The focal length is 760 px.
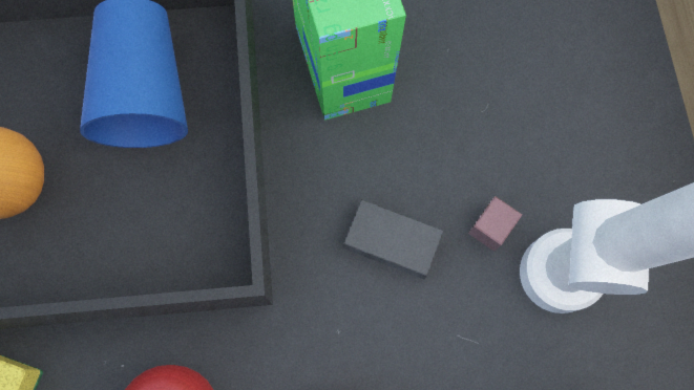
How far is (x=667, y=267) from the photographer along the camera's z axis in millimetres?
683

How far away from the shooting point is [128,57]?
63.6 cm

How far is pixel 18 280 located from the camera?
0.673 meters

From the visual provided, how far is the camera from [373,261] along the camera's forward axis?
0.682 meters

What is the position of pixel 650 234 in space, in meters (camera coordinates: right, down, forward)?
(0.184, 0.024, 0.458)

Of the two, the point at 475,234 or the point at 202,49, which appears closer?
the point at 475,234

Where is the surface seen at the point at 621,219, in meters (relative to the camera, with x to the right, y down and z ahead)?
(0.181, 0.016, 0.498)

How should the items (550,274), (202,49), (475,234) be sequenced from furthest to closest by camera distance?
(202,49), (475,234), (550,274)

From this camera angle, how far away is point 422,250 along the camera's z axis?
66.0cm

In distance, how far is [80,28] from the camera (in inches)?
28.79

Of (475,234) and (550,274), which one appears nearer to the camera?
(550,274)

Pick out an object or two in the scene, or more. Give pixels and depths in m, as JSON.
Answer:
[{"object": "box", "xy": [393, 239], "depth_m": 0.662}, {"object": "cup", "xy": [132, 78], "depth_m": 0.630}]

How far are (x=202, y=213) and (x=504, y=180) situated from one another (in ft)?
0.915

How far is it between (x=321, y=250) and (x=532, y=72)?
264 mm

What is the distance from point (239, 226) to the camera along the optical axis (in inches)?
27.01

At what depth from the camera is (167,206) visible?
2.264 ft

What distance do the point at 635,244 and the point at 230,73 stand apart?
408mm

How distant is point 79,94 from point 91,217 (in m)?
0.119
